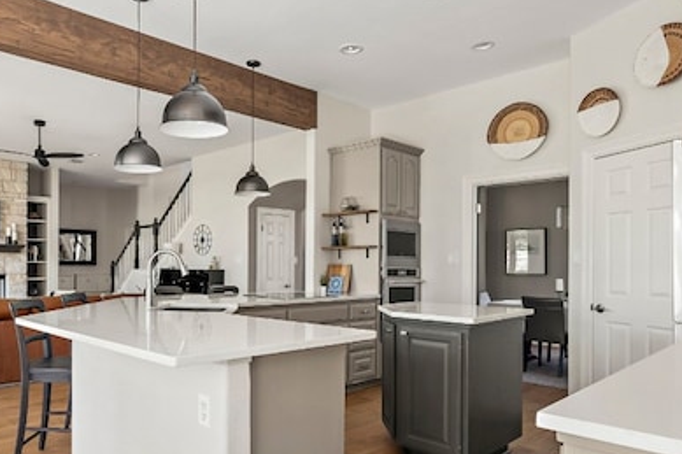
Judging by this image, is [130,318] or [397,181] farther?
[397,181]

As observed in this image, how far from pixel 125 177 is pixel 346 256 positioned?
6.14 meters

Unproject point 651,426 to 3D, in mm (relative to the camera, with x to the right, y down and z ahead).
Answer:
(562, 372, 1102)

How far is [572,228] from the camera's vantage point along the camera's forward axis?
15.6ft

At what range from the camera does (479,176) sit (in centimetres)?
597

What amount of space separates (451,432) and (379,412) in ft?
4.47

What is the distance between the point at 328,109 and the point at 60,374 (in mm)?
4174

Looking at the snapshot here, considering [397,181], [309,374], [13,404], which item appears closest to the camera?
[309,374]

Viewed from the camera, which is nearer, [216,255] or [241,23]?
[241,23]

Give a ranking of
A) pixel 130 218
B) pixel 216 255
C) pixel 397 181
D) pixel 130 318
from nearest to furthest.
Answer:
pixel 130 318 < pixel 397 181 < pixel 216 255 < pixel 130 218

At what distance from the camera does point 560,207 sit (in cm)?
856

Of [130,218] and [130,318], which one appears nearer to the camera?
[130,318]

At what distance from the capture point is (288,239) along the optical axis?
8726 mm

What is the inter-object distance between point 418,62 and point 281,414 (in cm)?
402

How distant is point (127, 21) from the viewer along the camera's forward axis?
13.5 ft

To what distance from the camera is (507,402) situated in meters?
3.55

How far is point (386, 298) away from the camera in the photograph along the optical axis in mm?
5878

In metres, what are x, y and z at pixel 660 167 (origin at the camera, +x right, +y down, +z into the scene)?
(2.13, -0.39, 4.23)

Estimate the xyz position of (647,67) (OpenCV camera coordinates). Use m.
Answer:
(2.08, -1.09, 4.35)

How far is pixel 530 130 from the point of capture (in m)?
5.65

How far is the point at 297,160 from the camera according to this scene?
7225 mm

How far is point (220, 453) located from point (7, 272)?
8.17m

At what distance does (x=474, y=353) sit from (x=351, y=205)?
303cm
